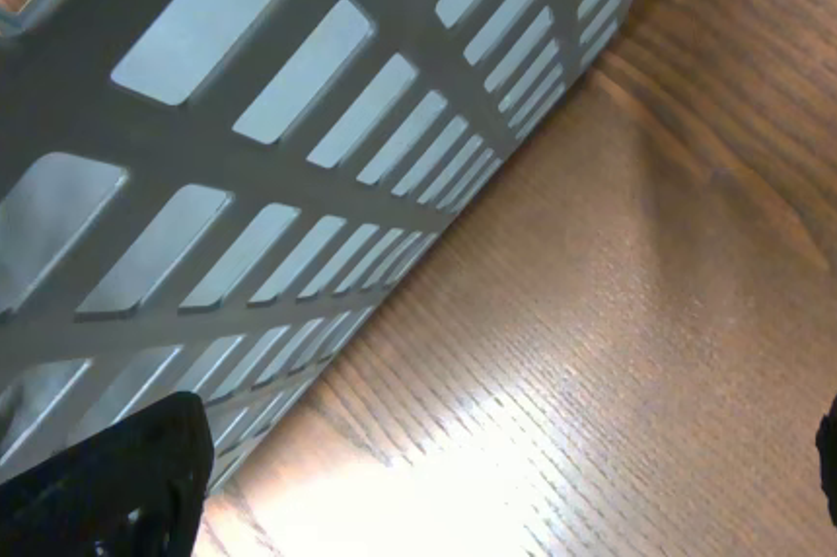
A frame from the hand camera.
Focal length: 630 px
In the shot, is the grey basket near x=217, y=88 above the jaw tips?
yes
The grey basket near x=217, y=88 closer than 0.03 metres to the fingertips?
no
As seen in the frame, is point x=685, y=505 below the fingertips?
yes
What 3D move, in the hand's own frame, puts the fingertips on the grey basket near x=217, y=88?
0.038 metres left, 0.049 metres up, 0.012 metres forward
